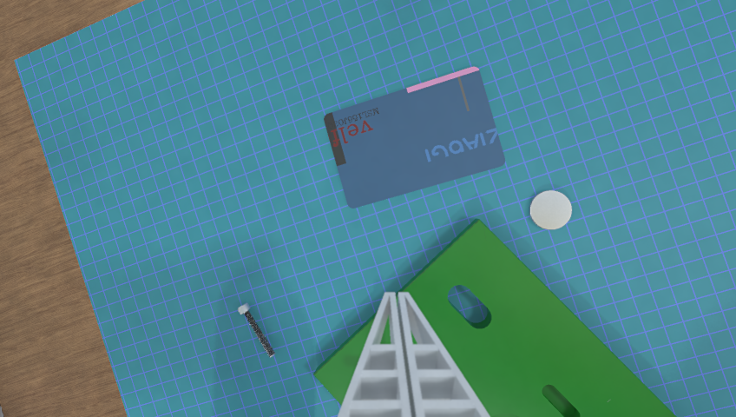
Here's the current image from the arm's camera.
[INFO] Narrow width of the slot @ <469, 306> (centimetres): 1.2
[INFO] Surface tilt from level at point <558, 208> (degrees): 0
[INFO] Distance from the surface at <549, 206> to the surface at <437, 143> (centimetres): 6.5
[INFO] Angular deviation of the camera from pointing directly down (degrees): 6
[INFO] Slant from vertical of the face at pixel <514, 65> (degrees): 90
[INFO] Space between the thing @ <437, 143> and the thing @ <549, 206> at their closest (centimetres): 2.3
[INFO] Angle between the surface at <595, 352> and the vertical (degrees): 90
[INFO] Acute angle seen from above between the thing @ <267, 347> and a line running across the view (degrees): 57
